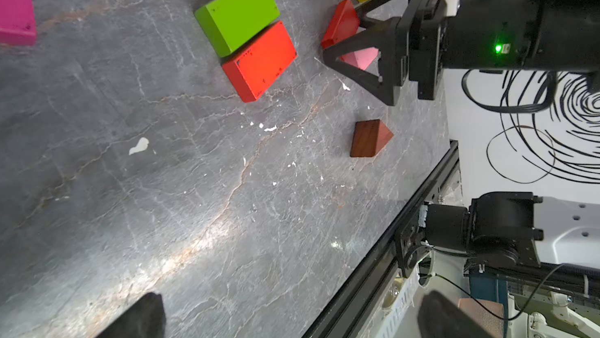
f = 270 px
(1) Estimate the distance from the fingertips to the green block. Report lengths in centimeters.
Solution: That's about 16.1 centimetres.
